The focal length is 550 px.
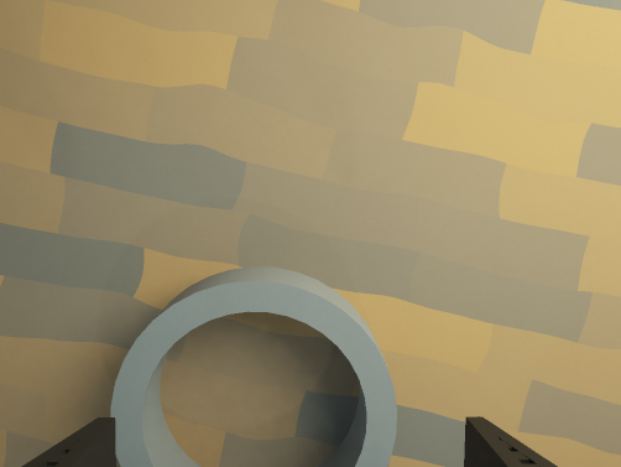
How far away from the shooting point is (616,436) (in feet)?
0.712

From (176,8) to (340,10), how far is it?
0.058 meters

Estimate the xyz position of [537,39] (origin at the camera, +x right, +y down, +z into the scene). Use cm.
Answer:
(8.2, -7.0, 19.5)

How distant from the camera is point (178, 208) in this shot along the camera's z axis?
0.201 m

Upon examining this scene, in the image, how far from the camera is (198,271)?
8.05 inches

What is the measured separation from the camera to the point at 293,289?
0.182 meters

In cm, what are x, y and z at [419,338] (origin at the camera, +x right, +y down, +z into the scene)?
(4.2, 4.0, 21.0)

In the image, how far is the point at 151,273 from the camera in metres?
0.204

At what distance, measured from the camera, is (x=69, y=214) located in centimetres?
20.1

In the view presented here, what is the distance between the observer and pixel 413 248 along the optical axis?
205 mm

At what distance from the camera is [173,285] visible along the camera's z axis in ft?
0.673

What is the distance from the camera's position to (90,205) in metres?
0.200

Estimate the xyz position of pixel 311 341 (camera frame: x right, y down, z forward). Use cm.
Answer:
(0.0, 4.1, 20.9)

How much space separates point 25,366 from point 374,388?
0.427 ft
